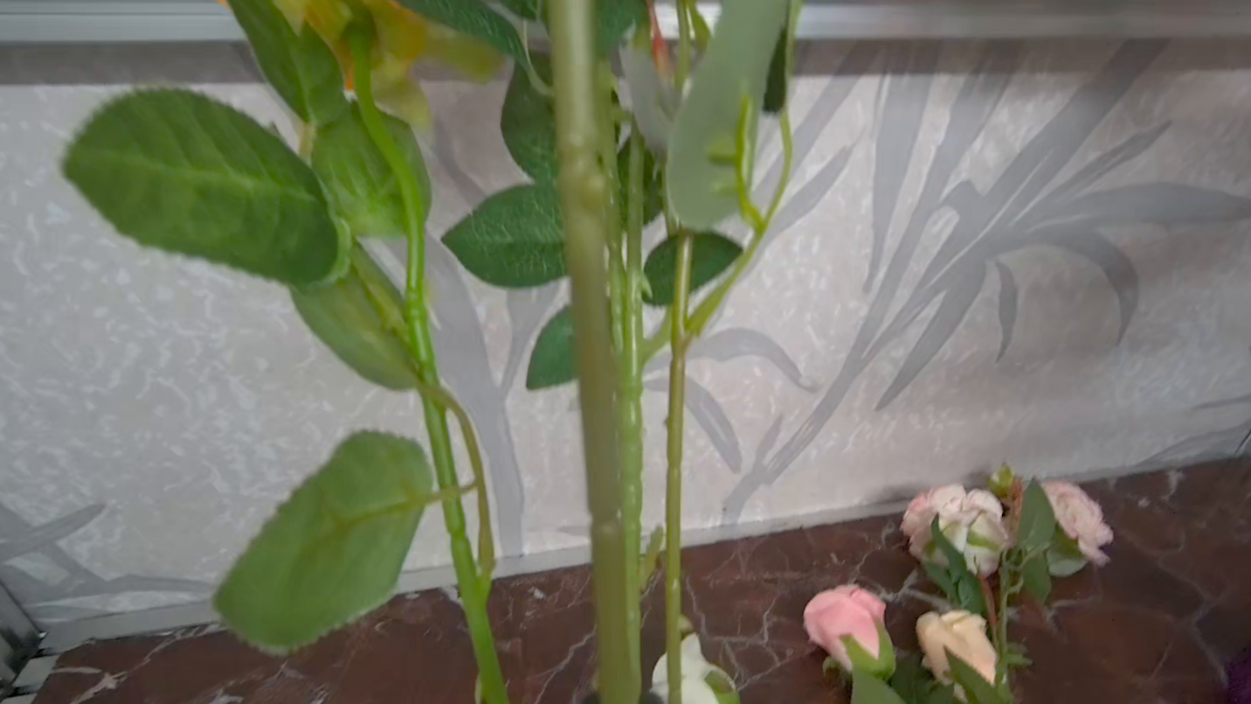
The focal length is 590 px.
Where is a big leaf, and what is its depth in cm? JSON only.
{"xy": [190, 177], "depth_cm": 9.6}
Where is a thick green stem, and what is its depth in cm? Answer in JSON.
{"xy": [359, 59], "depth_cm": 14.5}
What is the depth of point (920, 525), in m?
0.497
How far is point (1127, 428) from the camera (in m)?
0.606
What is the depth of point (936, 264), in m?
0.468
